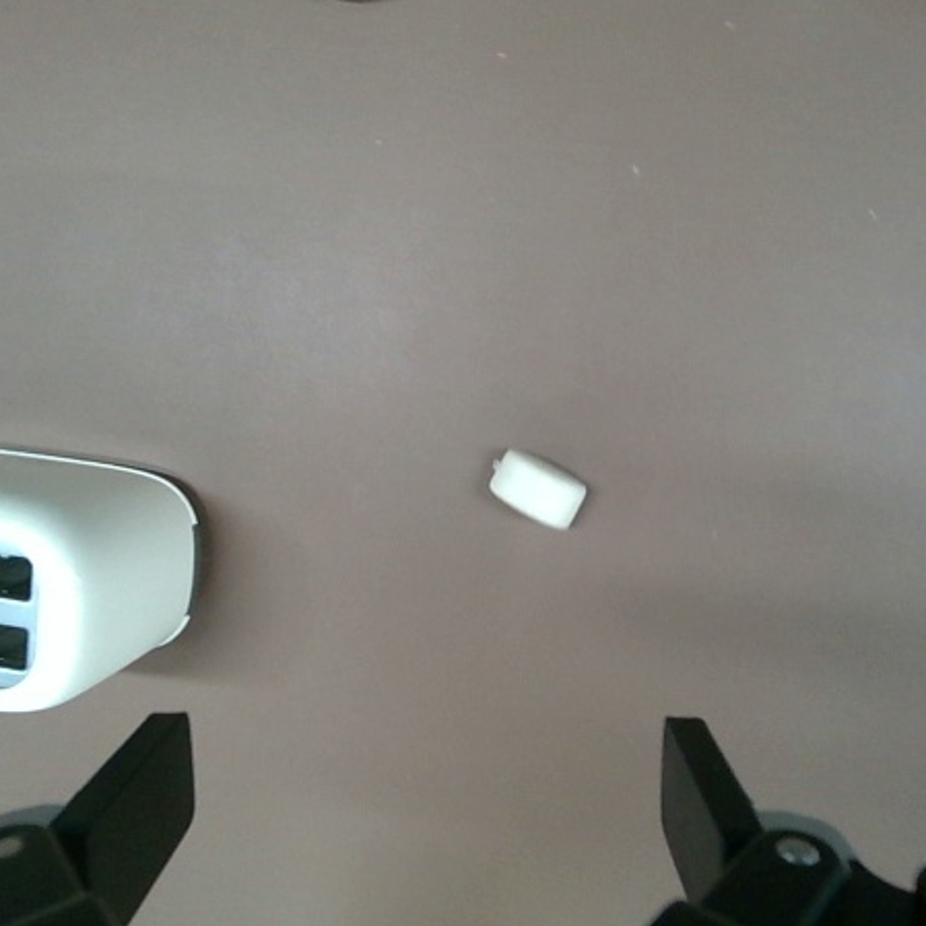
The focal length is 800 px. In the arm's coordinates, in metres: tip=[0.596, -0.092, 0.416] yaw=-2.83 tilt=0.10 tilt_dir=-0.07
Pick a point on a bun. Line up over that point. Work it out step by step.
Bun: pixel (537, 489)
Where the gripper would land: (516, 517)
Error right in the picture ~ 0.016 m
Error up in the picture ~ 0.022 m
Picture right, in the arm's axes = (cos(yaw), sin(yaw)) = (cos(-2.83), sin(-2.83)) = (-0.952, -0.307)
Picture up, in the arm's axes = (-sin(yaw), cos(yaw)) = (0.307, -0.952)
Move = error right * picture right + error up * picture up = 0.016 * (-0.952, -0.307) + 0.022 * (0.307, -0.952) = (-0.008, -0.026) m
Goal = tip + move = (0.596, -0.092) + (-0.008, -0.026) = (0.588, -0.118) m
Length of the move = sqrt((-0.008)**2 + (-0.026)**2) = 0.027 m
Lined up before moving (within 0.02 m)? 0.027 >= 0.02, so no
